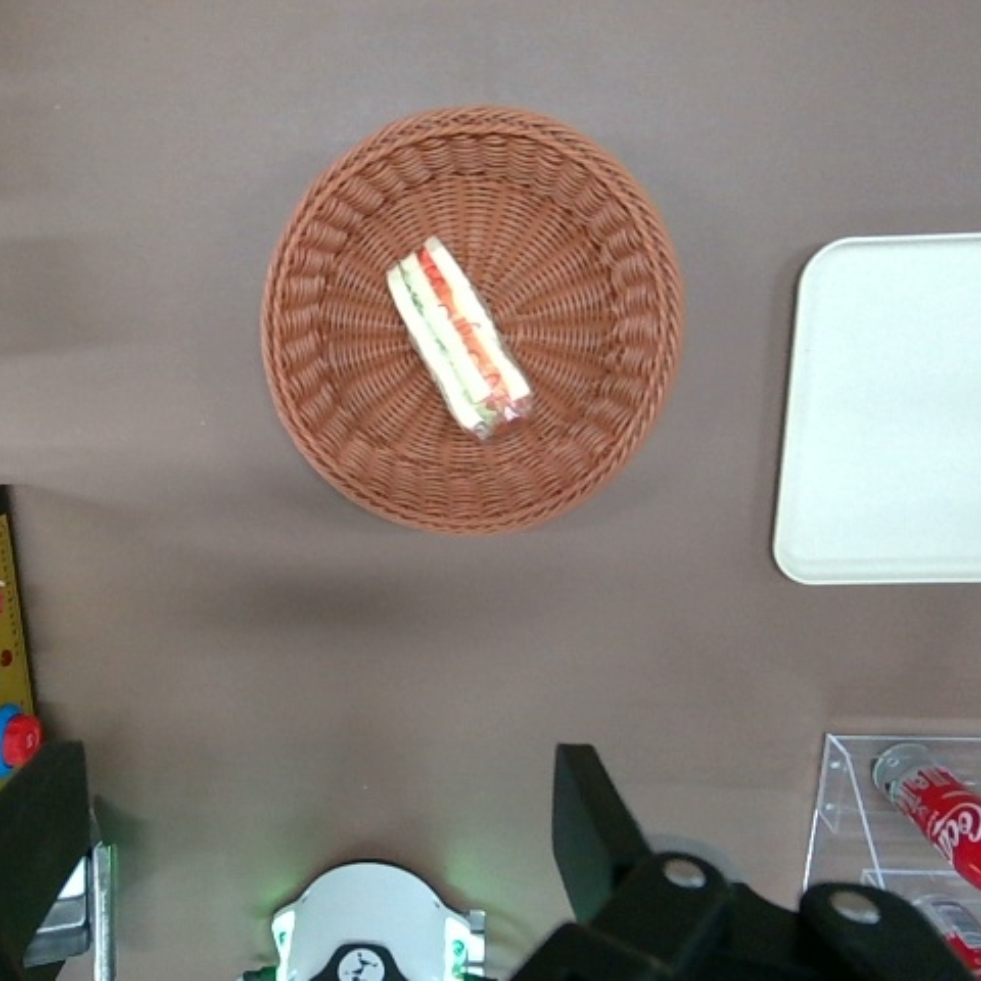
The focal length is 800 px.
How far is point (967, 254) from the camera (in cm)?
57.0
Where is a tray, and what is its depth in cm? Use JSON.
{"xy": [922, 409], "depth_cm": 60.1}
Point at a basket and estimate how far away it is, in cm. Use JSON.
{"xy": [342, 409], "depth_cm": 61.3}
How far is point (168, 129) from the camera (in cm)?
58.4
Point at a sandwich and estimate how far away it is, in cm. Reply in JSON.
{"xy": [460, 338], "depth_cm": 51.8}
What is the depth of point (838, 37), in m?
0.541
